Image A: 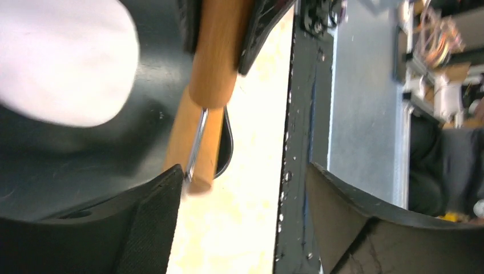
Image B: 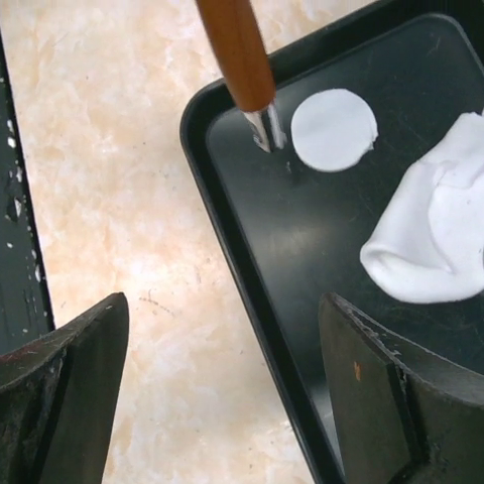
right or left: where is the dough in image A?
left
